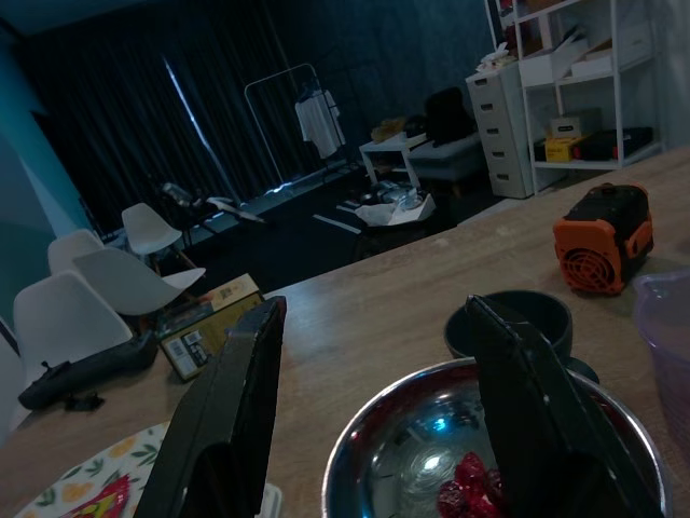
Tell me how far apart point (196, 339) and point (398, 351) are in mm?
246

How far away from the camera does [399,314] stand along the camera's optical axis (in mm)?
493

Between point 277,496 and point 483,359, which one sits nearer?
point 483,359

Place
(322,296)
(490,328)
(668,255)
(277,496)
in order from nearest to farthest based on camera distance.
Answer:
(490,328) → (277,496) → (668,255) → (322,296)

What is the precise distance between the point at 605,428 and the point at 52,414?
0.699m

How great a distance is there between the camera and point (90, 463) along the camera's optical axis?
40.3cm

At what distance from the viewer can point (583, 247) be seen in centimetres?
38.2

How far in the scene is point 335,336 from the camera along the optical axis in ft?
1.633

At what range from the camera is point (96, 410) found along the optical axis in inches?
21.40

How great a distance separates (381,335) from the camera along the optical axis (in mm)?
469

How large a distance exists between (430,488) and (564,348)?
0.122 m

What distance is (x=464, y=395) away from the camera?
26.6 centimetres

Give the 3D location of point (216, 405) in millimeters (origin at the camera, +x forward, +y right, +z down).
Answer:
(69, -21, 23)

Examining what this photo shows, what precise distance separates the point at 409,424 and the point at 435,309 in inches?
8.82

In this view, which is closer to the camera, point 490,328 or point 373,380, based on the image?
point 490,328

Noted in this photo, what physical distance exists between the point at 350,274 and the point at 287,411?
0.275 meters

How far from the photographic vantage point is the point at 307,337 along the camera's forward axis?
1.694ft

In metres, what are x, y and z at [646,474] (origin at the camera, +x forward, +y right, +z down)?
(0.185, 0.130, 0.092)

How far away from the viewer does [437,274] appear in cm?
54.8

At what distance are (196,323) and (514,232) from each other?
0.426 m

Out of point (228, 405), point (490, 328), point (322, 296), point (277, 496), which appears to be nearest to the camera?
point (228, 405)

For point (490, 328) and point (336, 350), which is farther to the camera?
point (336, 350)

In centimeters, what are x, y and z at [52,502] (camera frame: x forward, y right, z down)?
(37.1, -25.7, 21.1)
